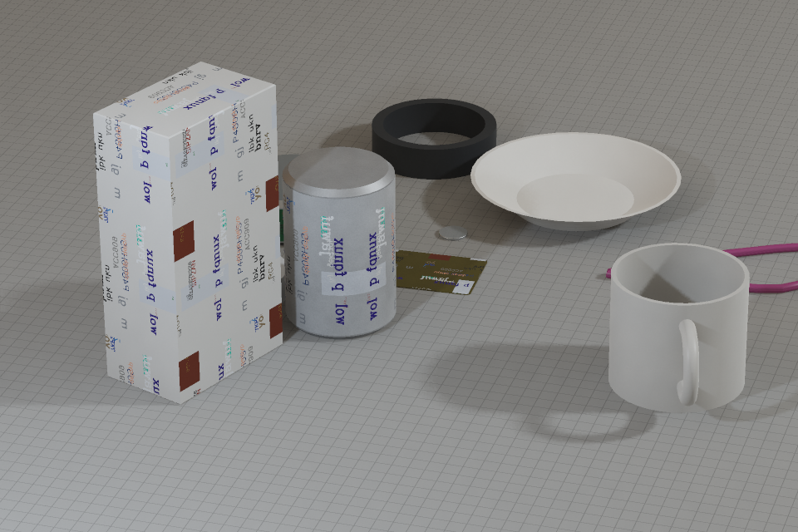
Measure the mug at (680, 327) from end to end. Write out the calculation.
True size: about 8.6 cm
Edge pixels: (610, 325), (746, 330)
Size in pixels = sqrt((746 - 610)^2 + (330 - 325)^2) = 136 px
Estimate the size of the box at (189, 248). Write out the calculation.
True size: about 20.8 cm
Edge pixels: (183, 70), (194, 394)
Size in pixels = sqrt((194 - 183)^2 + (394 - 70)^2) = 324 px
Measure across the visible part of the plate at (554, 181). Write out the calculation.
True size: about 14.9 cm
Edge pixels: (471, 181), (680, 181)
Size in pixels = 680 - 471 = 209 px
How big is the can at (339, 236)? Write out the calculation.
True size: about 12.7 cm
Edge pixels: (337, 147), (342, 338)
Size in pixels = sqrt((342 - 337)^2 + (338 - 147)^2) = 191 px
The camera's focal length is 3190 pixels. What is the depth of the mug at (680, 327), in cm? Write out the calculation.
Distance = focal length * true size / size in pixels = 3190 * 8.6 / 136 = 201.7 cm
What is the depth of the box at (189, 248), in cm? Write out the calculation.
Distance = focal length * true size / size in pixels = 3190 * 20.8 / 324 = 204.8 cm
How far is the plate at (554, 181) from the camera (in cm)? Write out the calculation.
Distance = focal length * true size / size in pixels = 3190 * 14.9 / 209 = 227.4 cm
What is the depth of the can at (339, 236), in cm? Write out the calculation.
Distance = focal length * true size / size in pixels = 3190 * 12.7 / 191 = 212.1 cm
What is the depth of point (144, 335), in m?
2.03
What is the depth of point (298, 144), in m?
2.39
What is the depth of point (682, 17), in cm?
260.2
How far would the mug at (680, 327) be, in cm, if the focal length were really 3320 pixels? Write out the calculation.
Distance = focal length * true size / size in pixels = 3320 * 8.6 / 136 = 209.9 cm
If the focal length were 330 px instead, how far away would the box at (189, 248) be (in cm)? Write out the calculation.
Distance = focal length * true size / size in pixels = 330 * 20.8 / 324 = 21.2 cm
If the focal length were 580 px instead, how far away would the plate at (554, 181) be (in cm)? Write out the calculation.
Distance = focal length * true size / size in pixels = 580 * 14.9 / 209 = 41.3 cm
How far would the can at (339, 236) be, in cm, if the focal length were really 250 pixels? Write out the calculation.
Distance = focal length * true size / size in pixels = 250 * 12.7 / 191 = 16.6 cm
